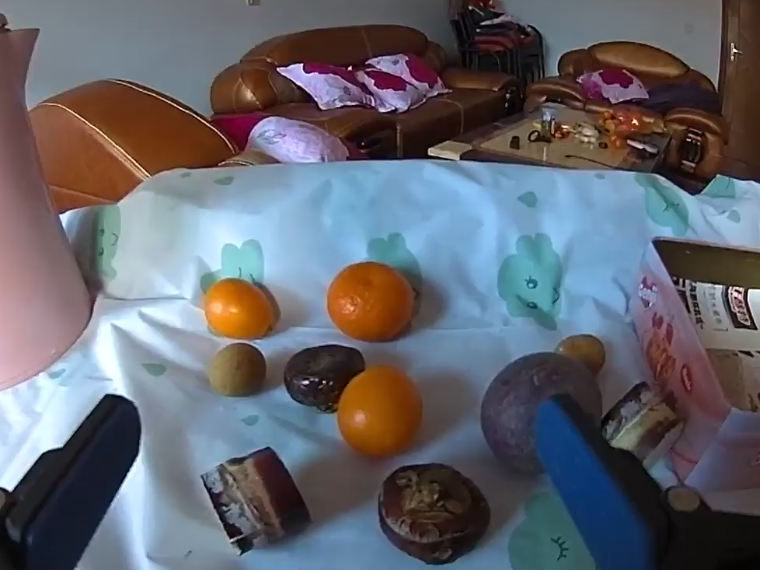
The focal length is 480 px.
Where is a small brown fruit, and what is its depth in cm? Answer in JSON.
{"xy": [237, 368], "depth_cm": 22.4}
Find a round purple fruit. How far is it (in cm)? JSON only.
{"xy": [519, 407], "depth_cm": 16.3}
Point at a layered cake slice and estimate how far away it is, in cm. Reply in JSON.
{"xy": [256, 496], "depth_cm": 14.7}
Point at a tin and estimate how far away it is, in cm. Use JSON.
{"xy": [671, 361], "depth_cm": 18.8}
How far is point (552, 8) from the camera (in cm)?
357.5
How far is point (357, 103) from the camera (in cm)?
231.6
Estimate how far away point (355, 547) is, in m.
0.154
